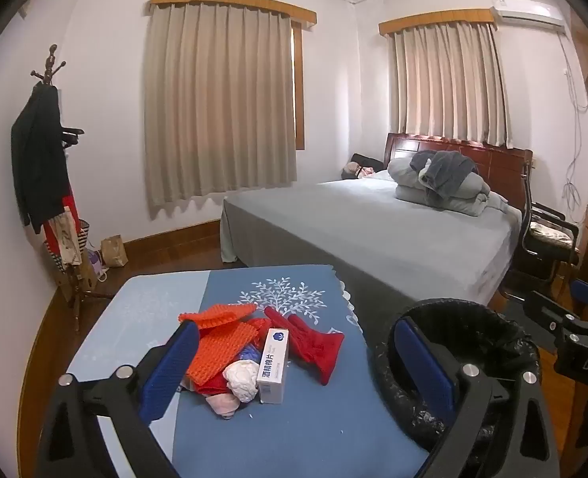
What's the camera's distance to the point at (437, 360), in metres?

0.071

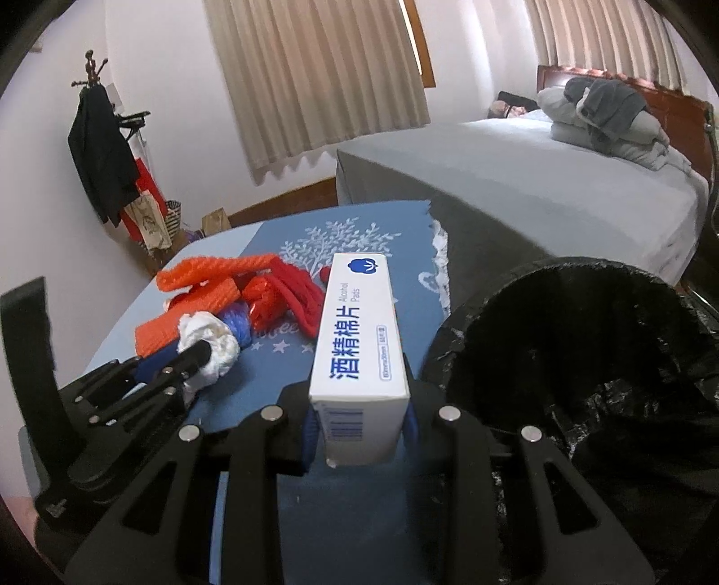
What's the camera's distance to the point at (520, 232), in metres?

0.446

